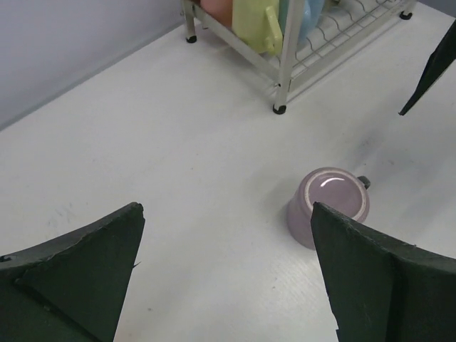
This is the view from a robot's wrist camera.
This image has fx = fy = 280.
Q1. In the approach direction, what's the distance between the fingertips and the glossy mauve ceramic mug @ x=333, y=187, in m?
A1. That'd be 0.12 meters.

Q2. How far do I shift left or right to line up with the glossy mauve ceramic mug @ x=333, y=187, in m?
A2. 0.12 meters right, approximately.

